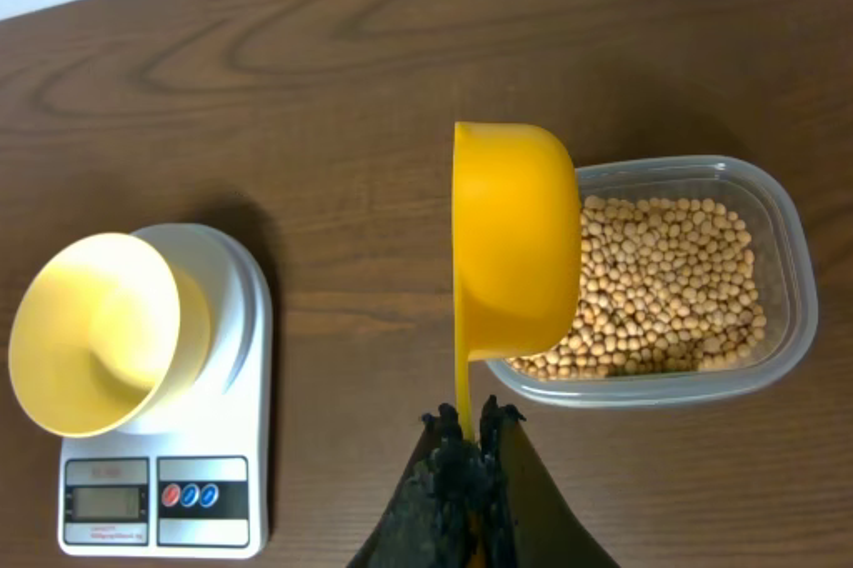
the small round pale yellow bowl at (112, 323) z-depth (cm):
35.9
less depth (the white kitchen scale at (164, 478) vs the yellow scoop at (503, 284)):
yellow scoop
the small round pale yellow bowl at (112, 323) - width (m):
0.120
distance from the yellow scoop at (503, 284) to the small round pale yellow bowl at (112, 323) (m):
0.350
